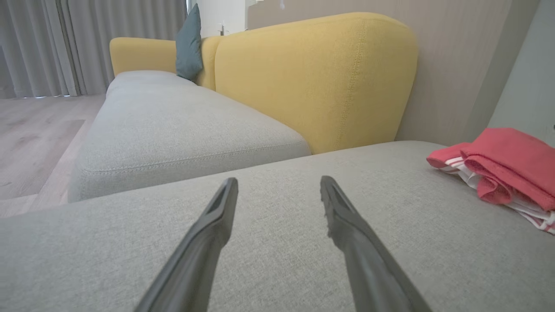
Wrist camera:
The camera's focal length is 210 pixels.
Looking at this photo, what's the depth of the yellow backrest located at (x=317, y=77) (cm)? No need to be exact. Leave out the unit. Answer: 60
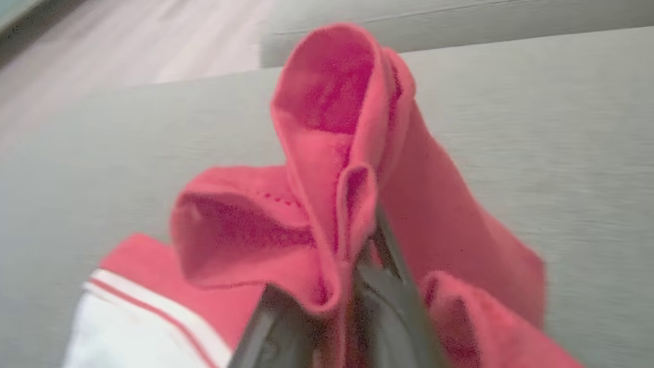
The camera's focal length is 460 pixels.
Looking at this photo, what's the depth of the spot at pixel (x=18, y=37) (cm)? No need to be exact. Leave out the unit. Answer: 235
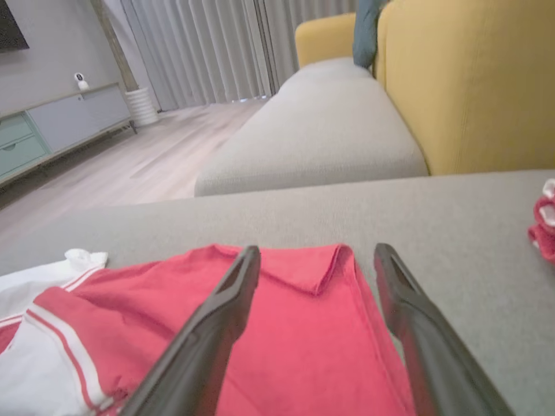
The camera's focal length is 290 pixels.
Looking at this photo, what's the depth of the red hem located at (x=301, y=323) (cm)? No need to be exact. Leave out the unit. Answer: 23
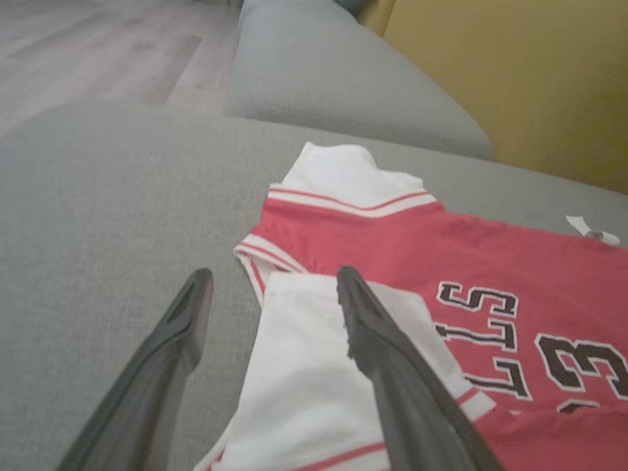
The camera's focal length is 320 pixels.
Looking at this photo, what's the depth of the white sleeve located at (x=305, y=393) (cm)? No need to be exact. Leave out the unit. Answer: 16
